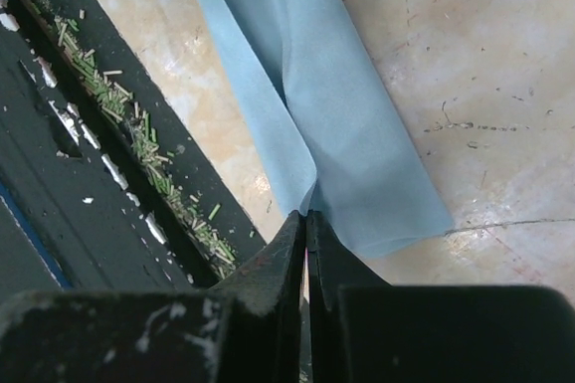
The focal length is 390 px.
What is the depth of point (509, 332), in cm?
3.2
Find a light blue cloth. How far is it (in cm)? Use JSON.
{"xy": [339, 156], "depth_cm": 15.2}
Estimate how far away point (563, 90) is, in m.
0.135
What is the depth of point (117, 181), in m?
0.186
